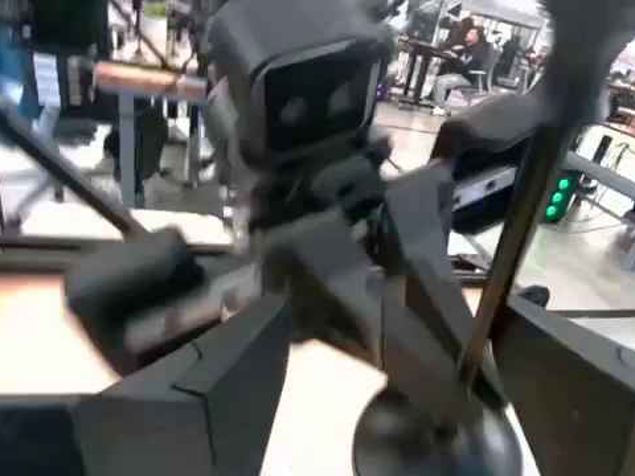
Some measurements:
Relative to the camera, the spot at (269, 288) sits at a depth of 16.4 cm.
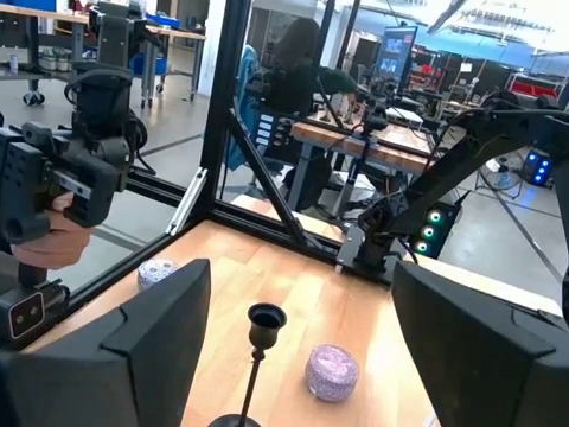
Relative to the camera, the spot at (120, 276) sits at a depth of 57.9 cm.
